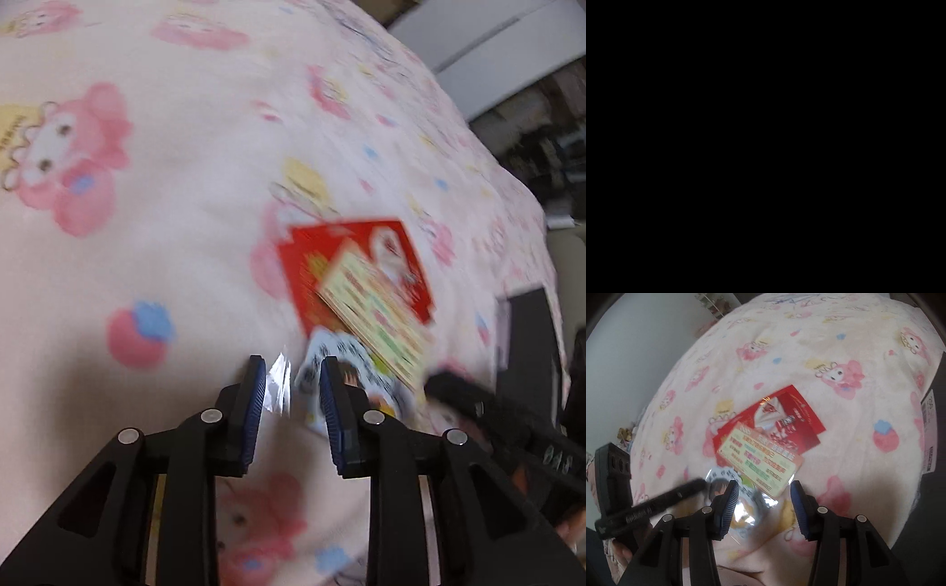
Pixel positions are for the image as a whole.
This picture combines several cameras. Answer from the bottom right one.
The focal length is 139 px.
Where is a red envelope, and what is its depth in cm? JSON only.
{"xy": [788, 419], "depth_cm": 15.8}
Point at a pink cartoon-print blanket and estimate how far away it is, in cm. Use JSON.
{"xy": [811, 349], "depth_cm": 18.4}
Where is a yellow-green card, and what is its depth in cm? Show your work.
Pixel: (761, 466)
Edges: (747, 477), (769, 439)
Apparent size = sqrt((769 - 747)^2 + (477 - 439)^2) = 44 px
True size: about 5.0 cm
Distance = focal length * true size / apparent size = 139 * 5.0 / 44 = 15.8 cm
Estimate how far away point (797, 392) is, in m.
0.167
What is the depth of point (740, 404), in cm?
19.9
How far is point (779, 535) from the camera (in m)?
0.115
